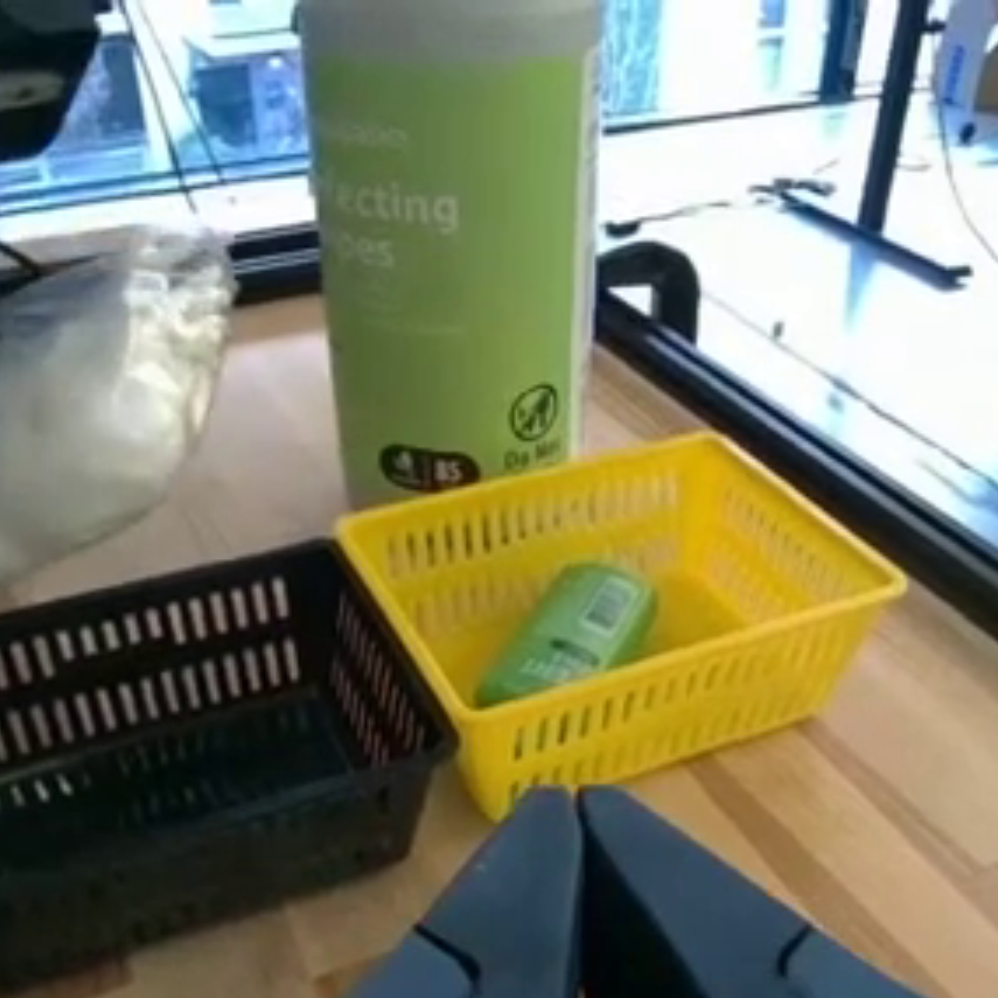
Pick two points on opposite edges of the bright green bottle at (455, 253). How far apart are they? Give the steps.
Physical span ≈ 9.9 cm
Endpoints: (323, 253), (593, 253)
Span in pixels = 593 - 323 = 270 px
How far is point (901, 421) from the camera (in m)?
2.429
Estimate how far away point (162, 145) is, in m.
3.355
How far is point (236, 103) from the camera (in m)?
3.356
